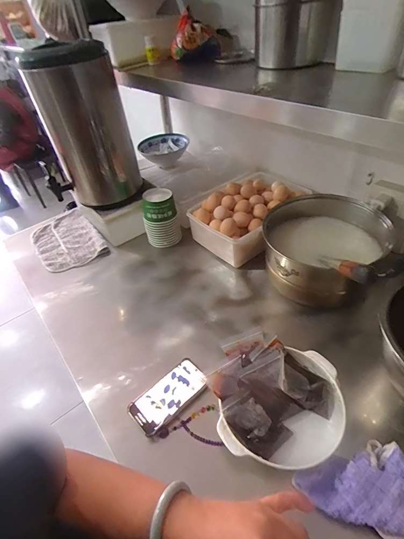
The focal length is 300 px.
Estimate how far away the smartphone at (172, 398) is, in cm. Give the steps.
Edge pixels: (137, 424), (201, 371)
Actual size parallel to the image plane ≈ 16.7 cm
Size in pixels = √((201 - 137)² + (424 - 371)²) = 83 px
Distance = focal length × actual size / size in pixels = 300 × 16.7 / 83 = 60.4 cm
